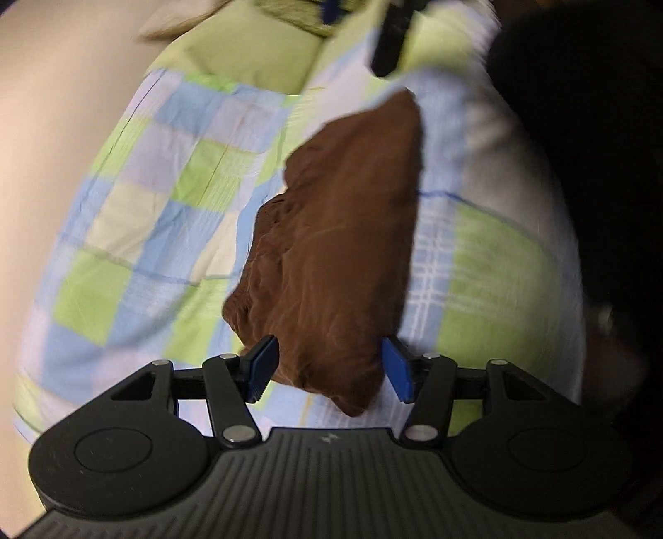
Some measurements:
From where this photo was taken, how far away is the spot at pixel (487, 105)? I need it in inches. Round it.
8 in

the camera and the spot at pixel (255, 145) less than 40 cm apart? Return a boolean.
false

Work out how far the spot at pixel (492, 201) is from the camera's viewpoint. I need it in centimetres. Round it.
17 cm

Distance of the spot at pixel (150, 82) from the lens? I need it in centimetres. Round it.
59 cm

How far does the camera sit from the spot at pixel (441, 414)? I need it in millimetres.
67 mm

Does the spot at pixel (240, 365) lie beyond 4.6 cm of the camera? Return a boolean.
true

